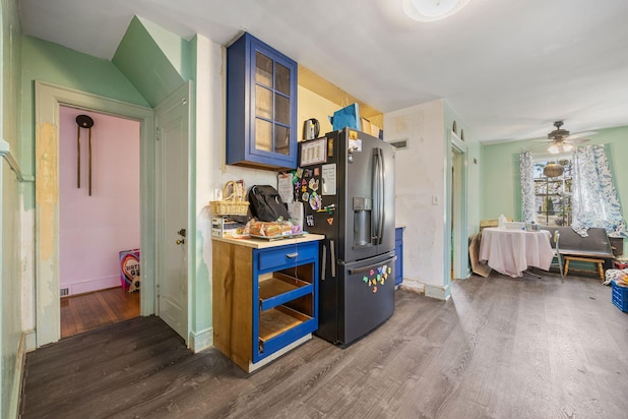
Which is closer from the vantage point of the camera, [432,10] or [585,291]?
[432,10]

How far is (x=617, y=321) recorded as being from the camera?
2.42 meters

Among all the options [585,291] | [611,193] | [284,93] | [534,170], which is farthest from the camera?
[534,170]

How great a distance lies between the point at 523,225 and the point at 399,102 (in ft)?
10.1

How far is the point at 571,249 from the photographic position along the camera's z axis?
13.9 feet

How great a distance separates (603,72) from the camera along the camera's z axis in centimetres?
239

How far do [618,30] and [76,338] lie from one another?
4903 millimetres

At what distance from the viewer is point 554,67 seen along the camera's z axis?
2306 millimetres

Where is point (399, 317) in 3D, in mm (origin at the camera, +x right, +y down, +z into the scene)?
(889, 1119, 2537)

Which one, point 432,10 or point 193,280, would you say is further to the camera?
point 193,280

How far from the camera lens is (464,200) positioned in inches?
151

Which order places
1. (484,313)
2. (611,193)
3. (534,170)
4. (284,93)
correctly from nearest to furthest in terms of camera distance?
(284,93)
(484,313)
(611,193)
(534,170)

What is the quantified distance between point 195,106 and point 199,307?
159 centimetres

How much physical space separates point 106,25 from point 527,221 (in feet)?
21.9

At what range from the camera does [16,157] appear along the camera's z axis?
1.73m

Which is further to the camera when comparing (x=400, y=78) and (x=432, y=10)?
(x=400, y=78)

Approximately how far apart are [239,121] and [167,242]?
1.34m

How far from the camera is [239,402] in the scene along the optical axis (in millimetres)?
1444

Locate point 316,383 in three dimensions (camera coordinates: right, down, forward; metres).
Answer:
(0.02, 1.12, 1.59)

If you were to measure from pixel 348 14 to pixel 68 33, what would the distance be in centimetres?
211

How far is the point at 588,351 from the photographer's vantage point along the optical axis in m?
1.93

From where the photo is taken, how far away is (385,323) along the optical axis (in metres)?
2.41

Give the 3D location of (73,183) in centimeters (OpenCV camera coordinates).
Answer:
(-295, -32, 309)
